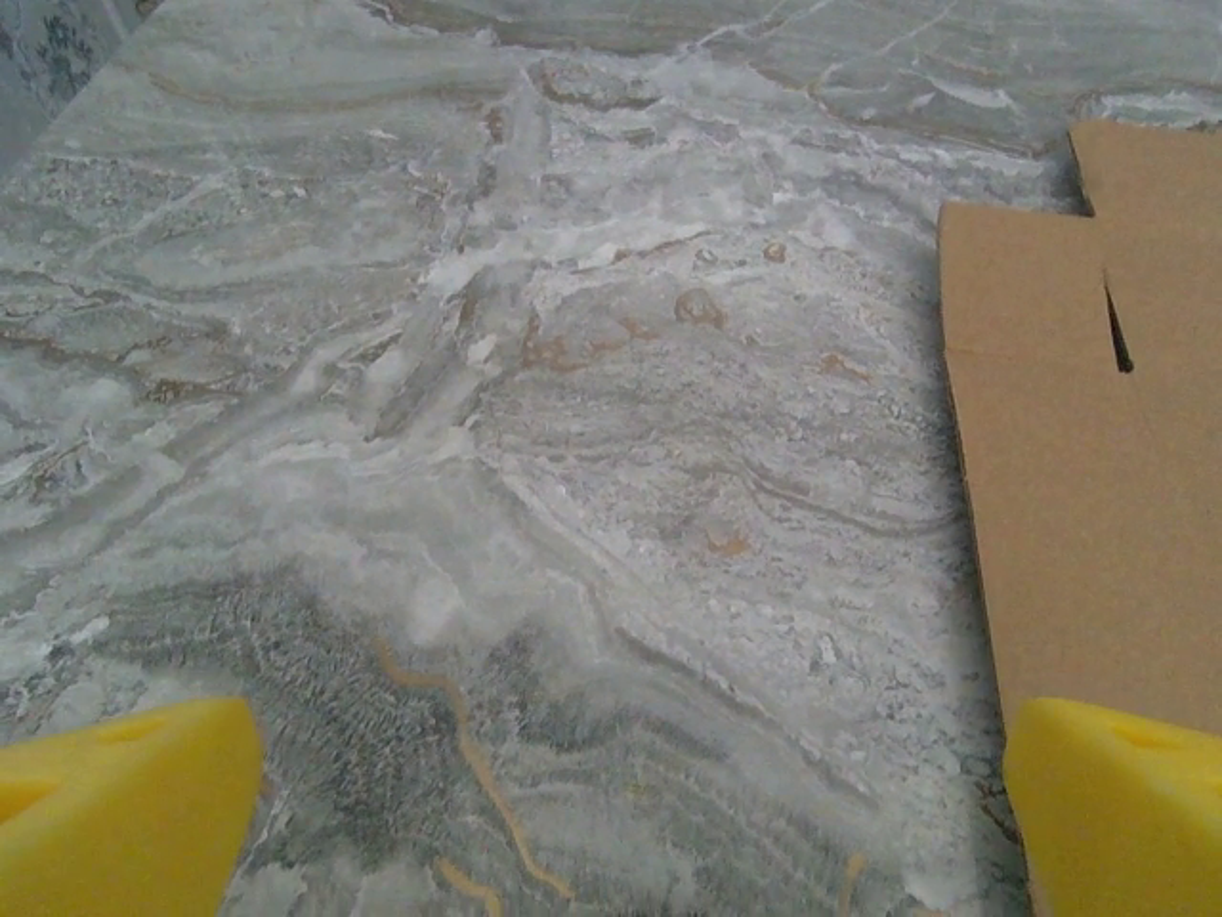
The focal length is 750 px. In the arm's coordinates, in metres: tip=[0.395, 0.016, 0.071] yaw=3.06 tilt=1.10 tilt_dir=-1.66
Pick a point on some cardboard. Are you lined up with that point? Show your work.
Cardboard: at (1083, 319)
Going straight down, the gripper lands at: (630, 831)
Error right in the image: about 0.122 m
Error up in the image: about 0.120 m
Image right, in the arm's axes = (cos(yaw), sin(yaw)) = (cos(3.06), sin(3.06)) = (-0.997, 0.082)
Image up, in the arm's axes = (-sin(yaw), cos(yaw)) = (-0.082, -0.997)
Move = error right * image right + error up * image up = 0.122 * (-0.997, 0.082) + 0.120 * (-0.082, -0.997) = (-0.131, -0.110) m
Target = tip + move = (0.395, 0.016) + (-0.131, -0.110) = (0.264, -0.094) m
Distance to move = sqrt((-0.131)^2 + (-0.110)^2) = 0.171 m
Lined up (within 0.02 m)? 0.171 >= 0.02, so no
